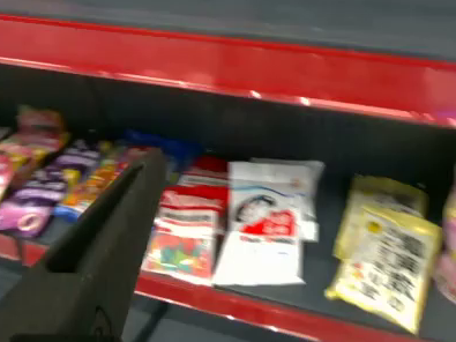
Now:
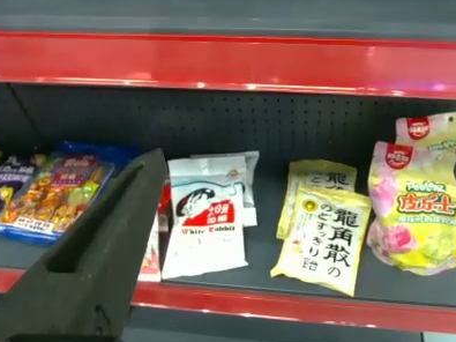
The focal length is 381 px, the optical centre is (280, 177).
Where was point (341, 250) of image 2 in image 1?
[404, 280]
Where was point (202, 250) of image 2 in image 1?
[256, 260]
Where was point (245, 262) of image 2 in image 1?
[300, 279]
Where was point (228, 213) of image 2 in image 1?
[287, 224]
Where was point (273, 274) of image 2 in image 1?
[329, 296]
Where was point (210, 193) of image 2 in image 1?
[270, 201]
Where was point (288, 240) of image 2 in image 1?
[346, 262]
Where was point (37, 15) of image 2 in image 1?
[139, 10]
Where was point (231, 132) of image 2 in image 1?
[296, 139]
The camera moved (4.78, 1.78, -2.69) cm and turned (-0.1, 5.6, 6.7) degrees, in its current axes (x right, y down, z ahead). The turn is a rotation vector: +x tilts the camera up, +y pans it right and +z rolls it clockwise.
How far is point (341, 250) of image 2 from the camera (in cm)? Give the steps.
In image 1: (404, 280)
Lens distortion: small
Without the rotation = (404, 280) rotated by (0.1, -5.6, -6.7) degrees = (375, 264)
Parallax in x = 375 − 341 = 34 px
Pixels from centre = 375 − 280 = 95 px
Depth = (focal length × move right − pixels from centre × move ahead) ÷ parallax = (381 × 4.78 − 95 × (-2.69)) ÷ 34 = (1821.18 − (-255.55)) ÷ 34 = 2076.73 ÷ 34 = 61.1 cm
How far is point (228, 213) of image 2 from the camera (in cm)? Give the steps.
In image 1: (287, 224)
Lens distortion: small
Without the rotation = (287, 224) rotated by (0.1, -5.6, -6.7) degrees = (255, 224)
Parallax in x = 255 − 228 = 27 px
Pixels from centre = 255 − 280 = -25 px
Depth = (focal length × move right − pixels from centre × move ahead) ÷ parallax = (381 × 4.78 − (-25) × (-2.69)) ÷ 27 = (1821.18 − 67.25) ÷ 27 = 1753.93 ÷ 27 = 65.0 cm
